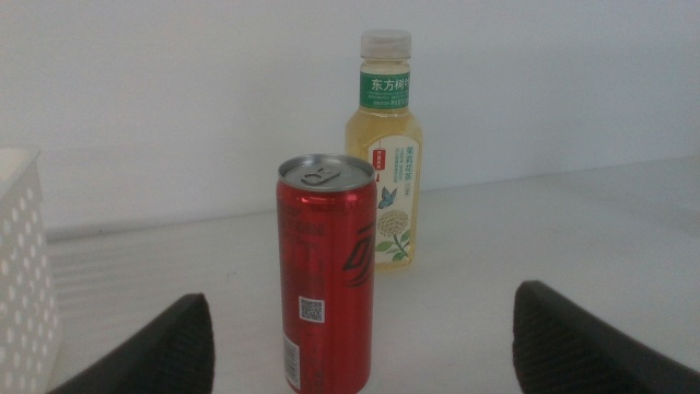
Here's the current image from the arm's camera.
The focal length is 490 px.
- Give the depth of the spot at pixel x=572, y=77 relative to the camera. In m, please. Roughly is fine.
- 0.62 m
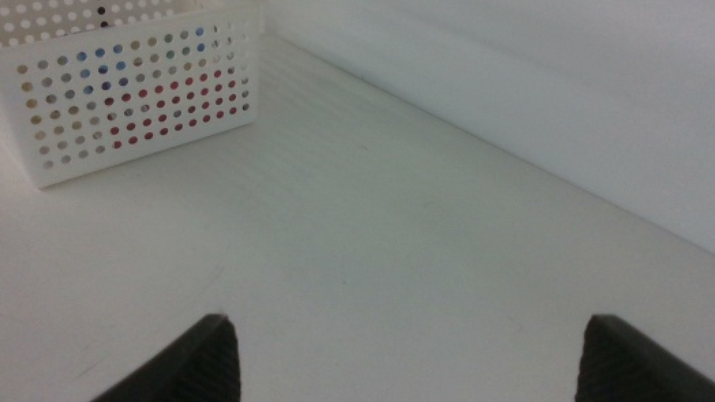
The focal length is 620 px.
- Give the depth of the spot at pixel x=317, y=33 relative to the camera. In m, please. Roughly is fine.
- 0.86 m
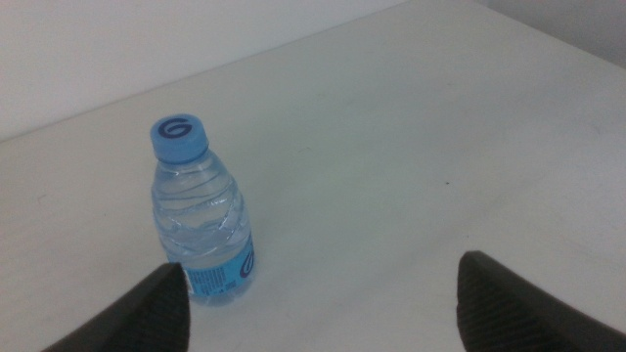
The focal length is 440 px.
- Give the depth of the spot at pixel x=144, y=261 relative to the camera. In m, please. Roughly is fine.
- 0.41 m
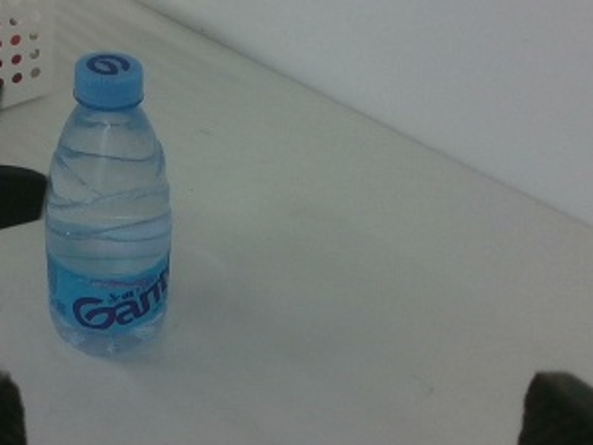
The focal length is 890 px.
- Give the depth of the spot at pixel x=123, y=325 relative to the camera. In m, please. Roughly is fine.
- 0.46 m
